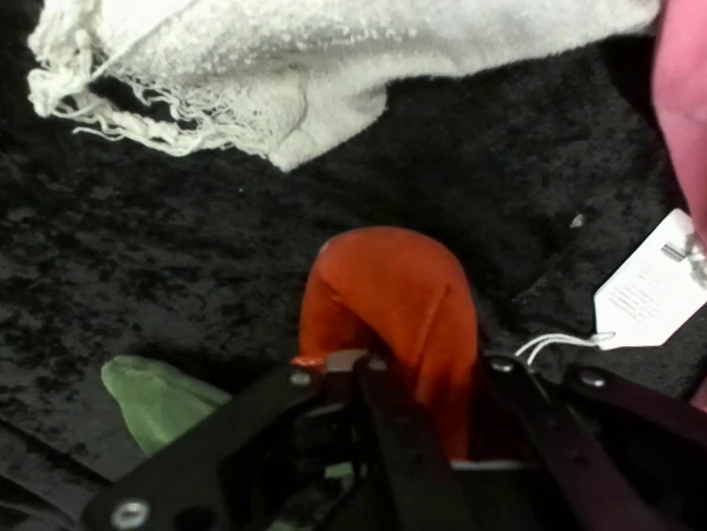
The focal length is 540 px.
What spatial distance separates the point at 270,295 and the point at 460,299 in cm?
8.5

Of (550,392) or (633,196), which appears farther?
(633,196)

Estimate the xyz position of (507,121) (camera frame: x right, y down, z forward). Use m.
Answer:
(0.049, -0.047, 0.180)

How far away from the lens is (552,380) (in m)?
0.22

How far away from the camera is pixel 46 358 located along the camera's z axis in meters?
0.21

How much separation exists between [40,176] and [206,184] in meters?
0.06

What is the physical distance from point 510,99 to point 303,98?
0.07 m

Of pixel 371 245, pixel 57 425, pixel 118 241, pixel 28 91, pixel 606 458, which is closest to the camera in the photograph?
pixel 606 458

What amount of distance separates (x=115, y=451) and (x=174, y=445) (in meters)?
0.16

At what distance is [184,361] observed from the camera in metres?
0.21

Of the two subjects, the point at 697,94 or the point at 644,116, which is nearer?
the point at 697,94

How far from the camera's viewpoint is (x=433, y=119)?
0.587 ft

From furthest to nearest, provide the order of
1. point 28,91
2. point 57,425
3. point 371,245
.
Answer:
point 57,425 > point 28,91 > point 371,245

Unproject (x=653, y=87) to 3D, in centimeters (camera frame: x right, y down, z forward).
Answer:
(8.3, -4.9, 15.7)

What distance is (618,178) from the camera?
18.9cm

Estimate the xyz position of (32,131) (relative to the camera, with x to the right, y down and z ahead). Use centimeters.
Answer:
(-10.9, -4.5, 17.5)

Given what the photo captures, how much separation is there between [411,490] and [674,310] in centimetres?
16.9

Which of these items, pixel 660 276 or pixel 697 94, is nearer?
pixel 697 94

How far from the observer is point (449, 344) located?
5.31 inches

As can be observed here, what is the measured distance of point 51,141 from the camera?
0.18 meters

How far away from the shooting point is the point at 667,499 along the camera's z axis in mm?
112

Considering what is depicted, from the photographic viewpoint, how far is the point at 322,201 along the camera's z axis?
188mm

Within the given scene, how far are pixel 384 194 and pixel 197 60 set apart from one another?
0.07 meters
